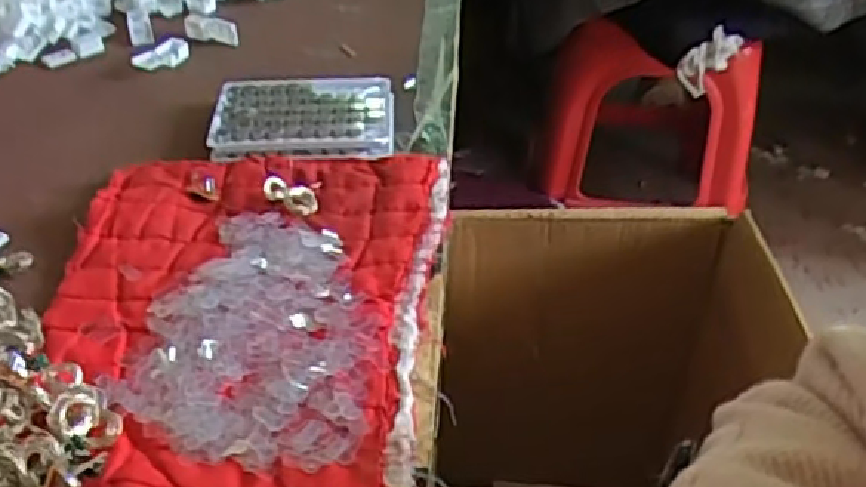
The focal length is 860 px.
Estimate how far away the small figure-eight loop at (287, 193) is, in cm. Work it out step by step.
Edges: (262, 189), (319, 205)
Actual size ≈ 3.8 cm
Size in the image = √((319 − 262)² + (205 − 189)²) = 59 px
Distance = focal length × actual size ÷ size in the image = 860 × 3.8 ÷ 59 = 55.4 cm
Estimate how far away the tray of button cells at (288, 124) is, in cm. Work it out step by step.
Edges: (211, 120), (393, 116)
Actual size ≈ 13.5 cm
Size in the image = √((393 − 211)² + (120 − 116)²) = 182 px
Distance = focal length × actual size ÷ size in the image = 860 × 13.5 ÷ 182 = 63.8 cm
